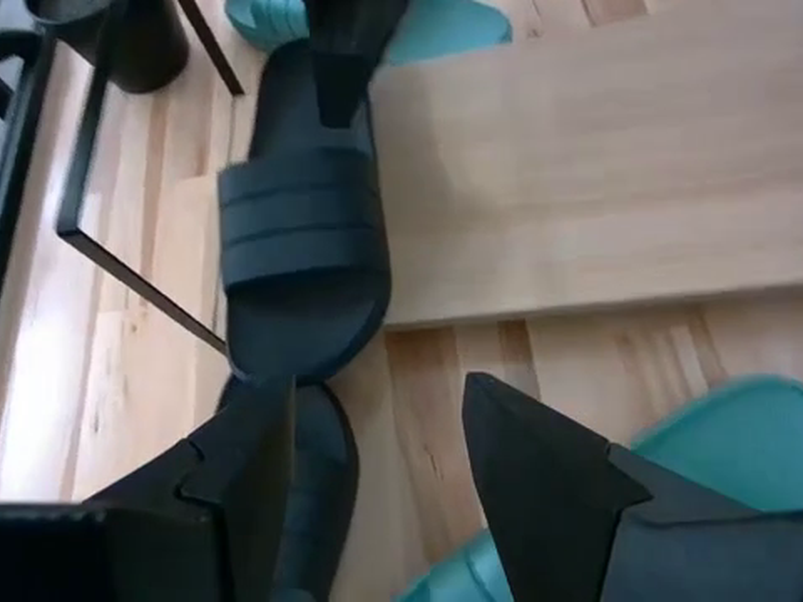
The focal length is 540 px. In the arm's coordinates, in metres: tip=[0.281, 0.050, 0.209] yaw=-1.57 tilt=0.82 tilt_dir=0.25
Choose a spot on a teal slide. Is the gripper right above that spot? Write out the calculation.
Teal slide: pixel (762, 440)
Going straight down, the gripper lands at: (464, 502)
Error right in the image ≈ 0.147 m
Error up in the image ≈ 0.022 m
Image right, in the arm's axes = (cos(yaw), sin(yaw)) = (cos(-1.57), sin(-1.57)) = (0.001, -1.000)
Image up, in the arm's axes = (-sin(yaw), cos(yaw)) = (1.000, 0.001)
Move = error right · image right + error up · image up = 0.147 · (0.001, -1.000) + 0.022 · (1.000, 0.001) = (0.022, -0.147) m
Target = tip + move = (0.281, 0.050) + (0.022, -0.147) = (0.303, -0.097) m
Length of the move = √(0.022² + (-0.147)²) = 0.149 m
Lined up (within 0.02 m)? 0.149 ≥ 0.02, so no
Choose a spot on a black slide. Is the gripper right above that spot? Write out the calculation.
Black slide: pixel (305, 243)
Going straight down, the gripper lands at: (464, 502)
Error right in the image ≈ -0.064 m
Error up in the image ≈ 0.122 m
Image right, in the arm's axes = (cos(yaw), sin(yaw)) = (cos(-1.57), sin(-1.57)) = (0.001, -1.000)
Image up, in the arm's axes = (-sin(yaw), cos(yaw)) = (1.000, 0.001)
Move = error right · image right + error up · image up = -0.064 · (0.001, -1.000) + 0.122 · (1.000, 0.001) = (0.122, 0.064) m
Target = tip + move = (0.281, 0.050) + (0.122, 0.064) = (0.403, 0.114) m
Length of the move = √(0.122² + 0.064²) = 0.138 m
Lined up (within 0.02 m)? 0.138 ≥ 0.02, so no
